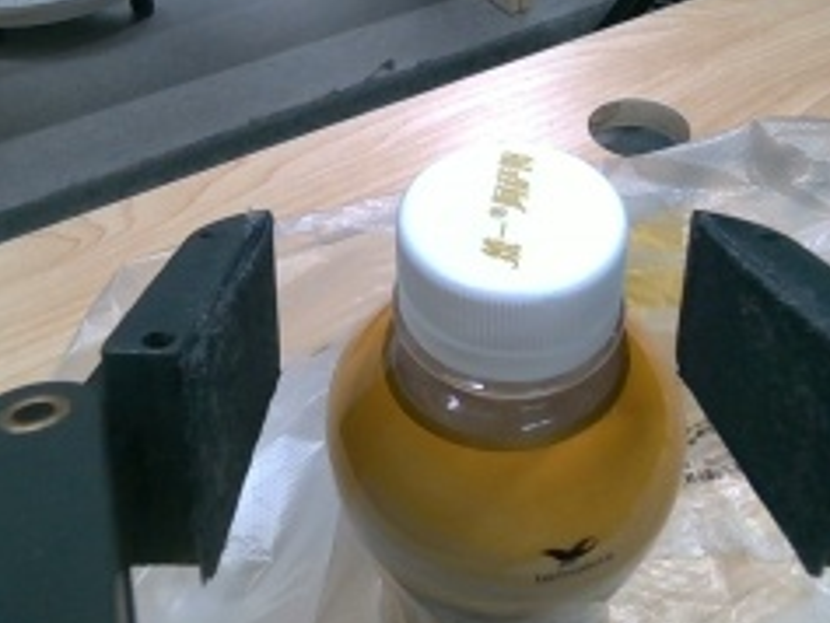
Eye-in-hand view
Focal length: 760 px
**Question:** how wide would u say the white cap at (509, 211) is
I need it in cm. Format: JSON
**Answer:** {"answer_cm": 2.8}

**Question:** The white cap at (509, 211) is how far from the camera, in cm? Format: JSON
**Answer:** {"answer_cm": 9.6}

